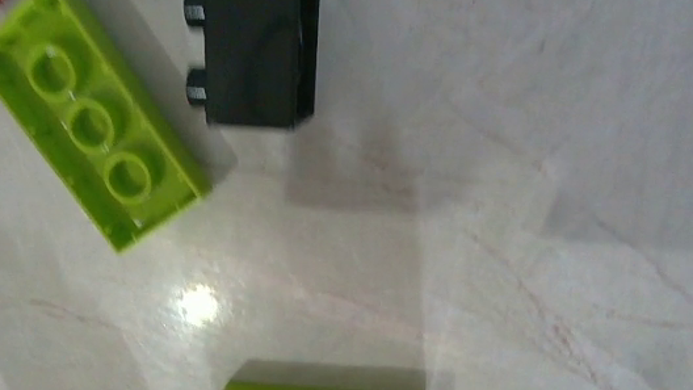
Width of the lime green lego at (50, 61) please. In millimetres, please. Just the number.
32

